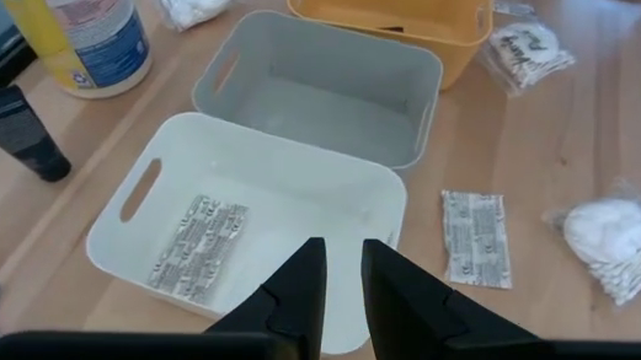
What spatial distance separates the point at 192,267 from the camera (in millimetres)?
325

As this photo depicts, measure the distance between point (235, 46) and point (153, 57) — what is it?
0.149 meters

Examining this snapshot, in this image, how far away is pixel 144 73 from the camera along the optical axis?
440mm

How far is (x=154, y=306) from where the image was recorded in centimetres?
31.4

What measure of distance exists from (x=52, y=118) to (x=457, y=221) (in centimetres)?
42.2

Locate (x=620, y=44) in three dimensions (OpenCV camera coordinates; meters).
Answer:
(0.375, -0.169, 0.511)

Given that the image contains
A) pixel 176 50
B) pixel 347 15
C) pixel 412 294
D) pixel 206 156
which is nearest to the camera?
pixel 412 294

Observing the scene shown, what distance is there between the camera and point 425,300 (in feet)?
0.231

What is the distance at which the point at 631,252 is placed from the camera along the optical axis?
0.340m

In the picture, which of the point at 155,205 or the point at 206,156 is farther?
the point at 206,156

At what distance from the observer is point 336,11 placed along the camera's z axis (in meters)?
0.512

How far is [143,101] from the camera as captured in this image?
42.5 centimetres

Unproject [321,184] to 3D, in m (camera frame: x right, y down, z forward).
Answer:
(0.000, 0.004, 0.331)

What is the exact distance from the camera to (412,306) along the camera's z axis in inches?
2.69

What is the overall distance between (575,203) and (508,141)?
0.085m

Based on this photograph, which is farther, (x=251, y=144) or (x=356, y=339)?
(x=251, y=144)

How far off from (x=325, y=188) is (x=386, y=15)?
28.3 centimetres

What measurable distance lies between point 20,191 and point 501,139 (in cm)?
47.8

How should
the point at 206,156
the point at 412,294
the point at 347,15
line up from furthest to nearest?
the point at 347,15 > the point at 206,156 > the point at 412,294

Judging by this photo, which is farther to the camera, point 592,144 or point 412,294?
point 592,144

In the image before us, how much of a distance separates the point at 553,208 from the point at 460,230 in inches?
3.79

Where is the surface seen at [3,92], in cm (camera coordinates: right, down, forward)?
(-24.5, -6.7, 29.5)

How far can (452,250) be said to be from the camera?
35.2cm
